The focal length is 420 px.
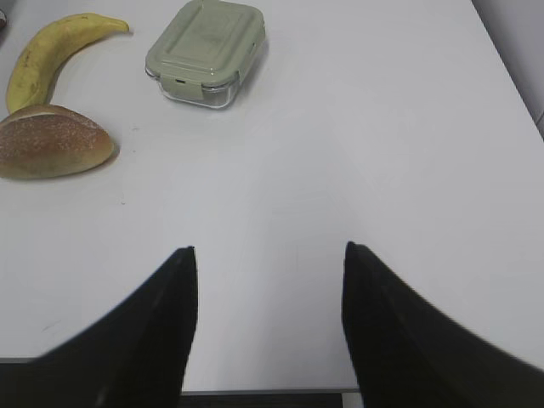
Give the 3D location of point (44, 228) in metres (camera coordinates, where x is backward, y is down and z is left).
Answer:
(-0.384, 0.036, 0.210)

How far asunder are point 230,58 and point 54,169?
20.2 centimetres

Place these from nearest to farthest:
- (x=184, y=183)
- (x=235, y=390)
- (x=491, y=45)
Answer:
1. (x=235, y=390)
2. (x=184, y=183)
3. (x=491, y=45)

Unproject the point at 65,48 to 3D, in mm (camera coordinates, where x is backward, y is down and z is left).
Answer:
(-507, -169, 252)

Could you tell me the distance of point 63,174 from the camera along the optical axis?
401 millimetres

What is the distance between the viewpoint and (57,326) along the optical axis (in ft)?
1.090

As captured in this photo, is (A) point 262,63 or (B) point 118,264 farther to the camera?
(A) point 262,63

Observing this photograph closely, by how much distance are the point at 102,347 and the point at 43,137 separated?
0.354 meters

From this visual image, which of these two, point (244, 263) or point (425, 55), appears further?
point (425, 55)

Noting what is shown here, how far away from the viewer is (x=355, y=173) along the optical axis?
41.8 centimetres

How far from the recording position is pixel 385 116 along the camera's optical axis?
1.517ft

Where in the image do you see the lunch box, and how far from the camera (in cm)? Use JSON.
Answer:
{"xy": [206, 51], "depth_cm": 43.8}

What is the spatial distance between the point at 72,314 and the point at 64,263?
4.8 cm

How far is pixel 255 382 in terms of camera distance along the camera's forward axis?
0.308 meters

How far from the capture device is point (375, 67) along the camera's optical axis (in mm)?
511

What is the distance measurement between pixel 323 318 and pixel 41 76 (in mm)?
399

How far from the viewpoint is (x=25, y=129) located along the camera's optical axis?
372 millimetres

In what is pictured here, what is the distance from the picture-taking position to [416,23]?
22.14 inches
